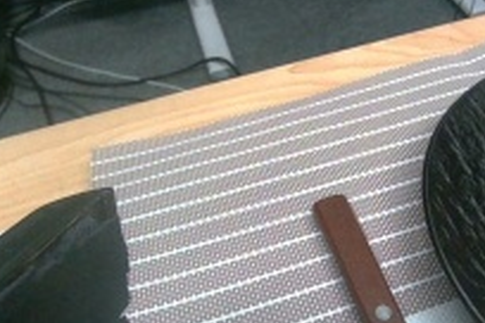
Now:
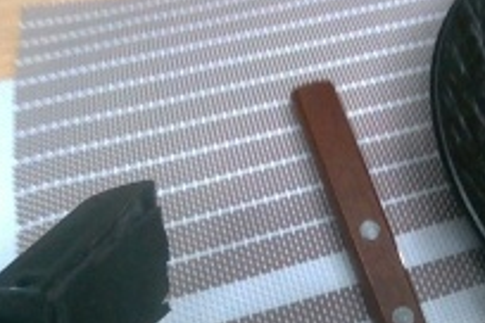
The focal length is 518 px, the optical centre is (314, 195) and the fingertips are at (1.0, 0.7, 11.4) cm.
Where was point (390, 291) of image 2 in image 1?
out of view
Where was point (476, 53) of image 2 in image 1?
[458, 165]
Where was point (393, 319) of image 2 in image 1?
out of view
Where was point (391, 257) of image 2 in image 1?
out of view
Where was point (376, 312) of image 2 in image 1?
out of view
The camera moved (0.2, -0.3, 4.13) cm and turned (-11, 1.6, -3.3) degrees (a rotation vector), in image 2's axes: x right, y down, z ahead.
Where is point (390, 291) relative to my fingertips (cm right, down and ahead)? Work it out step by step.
Match in image 1: out of view, so can't triangulate
Depth by eye ≈ 14.3 cm
Right of the camera = (x - centre x) * depth / focal length = (390 - 314) * 14.3 / 518 = 2.1 cm
Down from the camera = (y - centre y) * depth / focal length = (291 - 195) * 14.3 / 518 = 2.7 cm
Offset = (right, down, depth) - fingertips = (2.1, 2.7, 14.3) - (1.0, 0.7, 11.4) = (1.1, 2.0, 2.9) cm
Would the fingertips close on that exact spot? no
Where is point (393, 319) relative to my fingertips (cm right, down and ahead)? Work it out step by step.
Match in image 1: out of view, so can't triangulate
Depth by eye ≈ 14.0 cm
Right of the camera = (x - centre x) * depth / focal length = (393 - 314) * 14.0 / 518 = 2.1 cm
Down from the camera = (y - centre y) * depth / focal length = (319 - 195) * 14.0 / 518 = 3.4 cm
Offset = (right, down, depth) - fingertips = (2.1, 3.4, 14.0) - (1.0, 0.7, 11.4) = (1.1, 2.7, 2.6) cm
Would the fingertips close on that exact spot? no
